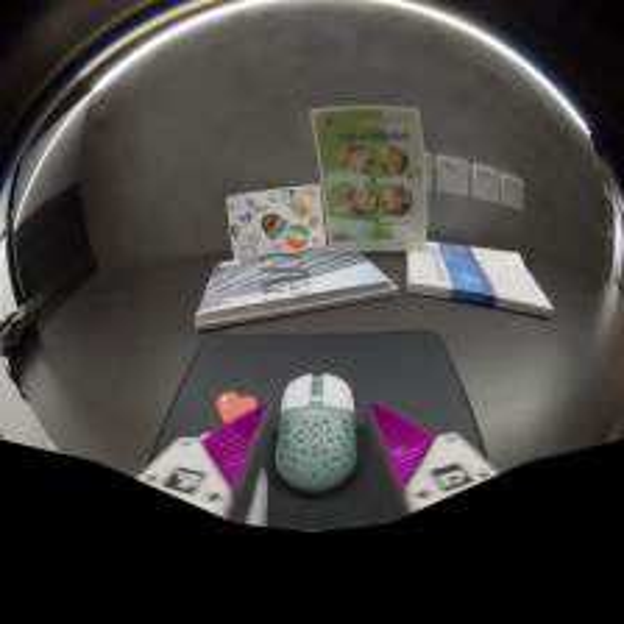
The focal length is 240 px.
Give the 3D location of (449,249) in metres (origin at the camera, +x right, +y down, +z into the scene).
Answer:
(0.296, -0.134, 0.454)

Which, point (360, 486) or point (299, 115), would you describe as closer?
point (360, 486)

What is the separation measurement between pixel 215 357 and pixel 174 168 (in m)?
0.54

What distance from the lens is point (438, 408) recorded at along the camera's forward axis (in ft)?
0.61

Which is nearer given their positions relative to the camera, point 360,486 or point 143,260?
point 360,486

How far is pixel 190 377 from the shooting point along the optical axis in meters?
0.24

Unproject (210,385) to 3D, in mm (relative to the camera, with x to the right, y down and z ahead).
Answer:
(-106, 77, 229)

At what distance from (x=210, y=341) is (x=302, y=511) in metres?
0.23

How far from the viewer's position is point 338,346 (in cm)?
27.1

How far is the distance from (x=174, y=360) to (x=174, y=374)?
2.6 cm

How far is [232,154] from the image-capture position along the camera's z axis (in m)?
0.46

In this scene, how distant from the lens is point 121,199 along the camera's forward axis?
0.52m

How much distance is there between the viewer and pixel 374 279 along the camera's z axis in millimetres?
378

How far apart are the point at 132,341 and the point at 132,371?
7.9 cm

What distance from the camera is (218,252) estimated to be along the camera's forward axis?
0.60 m

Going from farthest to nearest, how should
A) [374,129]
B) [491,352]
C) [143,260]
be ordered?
1. [143,260]
2. [374,129]
3. [491,352]

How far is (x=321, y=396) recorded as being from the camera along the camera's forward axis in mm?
179

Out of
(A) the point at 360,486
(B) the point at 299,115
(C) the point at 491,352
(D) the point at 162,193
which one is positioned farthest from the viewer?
(D) the point at 162,193

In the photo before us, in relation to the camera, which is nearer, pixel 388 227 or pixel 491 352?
pixel 491 352

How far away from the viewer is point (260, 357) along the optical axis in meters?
0.26

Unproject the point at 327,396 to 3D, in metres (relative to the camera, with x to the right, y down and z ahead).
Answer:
(0.011, 0.065, 0.179)

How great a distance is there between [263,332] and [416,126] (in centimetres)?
46.5

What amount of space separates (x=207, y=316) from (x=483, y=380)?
1.148 ft
